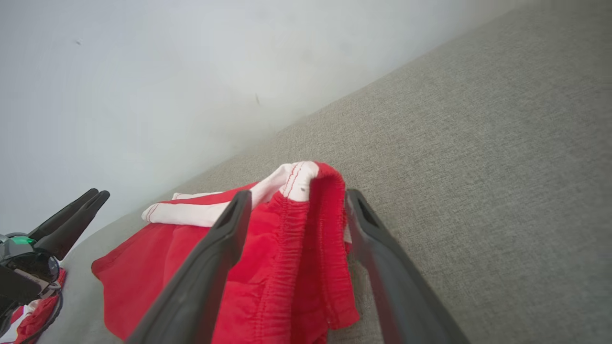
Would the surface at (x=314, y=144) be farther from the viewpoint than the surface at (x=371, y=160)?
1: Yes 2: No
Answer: 1
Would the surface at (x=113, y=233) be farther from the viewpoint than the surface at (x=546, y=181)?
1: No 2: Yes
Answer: 2
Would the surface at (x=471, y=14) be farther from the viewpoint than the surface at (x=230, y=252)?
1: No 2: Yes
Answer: 2
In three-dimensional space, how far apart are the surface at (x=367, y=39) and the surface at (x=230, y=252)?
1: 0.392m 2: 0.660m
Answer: 1
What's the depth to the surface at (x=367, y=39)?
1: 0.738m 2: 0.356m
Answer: 2
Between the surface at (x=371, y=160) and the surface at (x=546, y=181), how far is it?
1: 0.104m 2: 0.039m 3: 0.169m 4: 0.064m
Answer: 1
